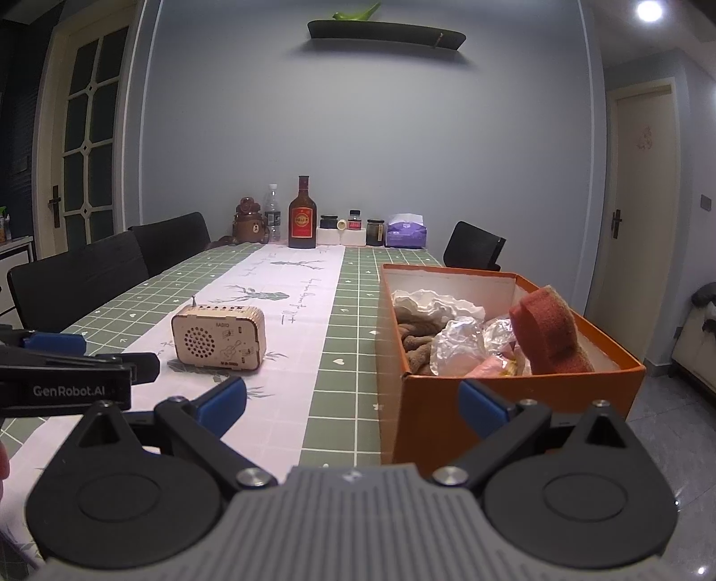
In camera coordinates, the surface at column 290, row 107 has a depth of 1145 millimetres.
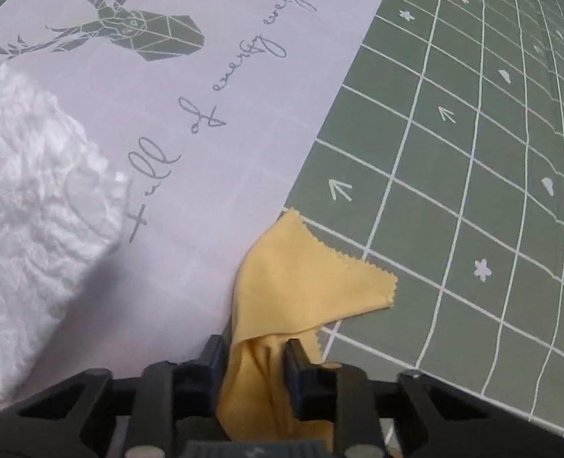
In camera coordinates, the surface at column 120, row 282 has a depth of 165 millimetres.
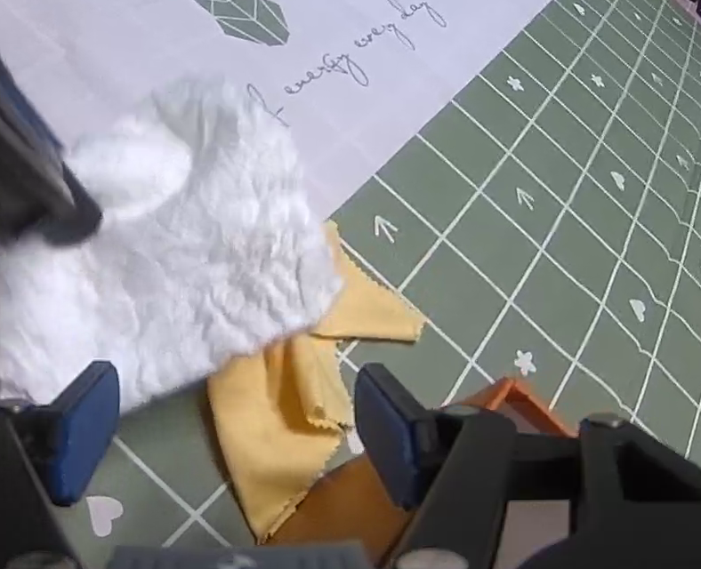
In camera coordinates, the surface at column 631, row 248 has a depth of 417 millimetres.
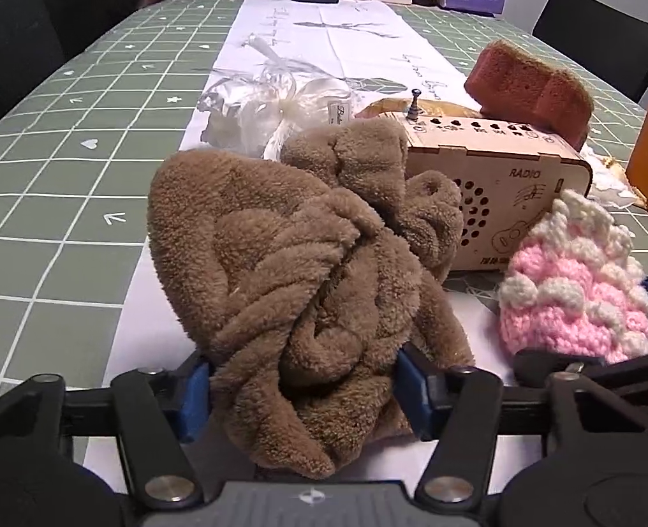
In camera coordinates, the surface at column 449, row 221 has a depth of 164 millimetres.
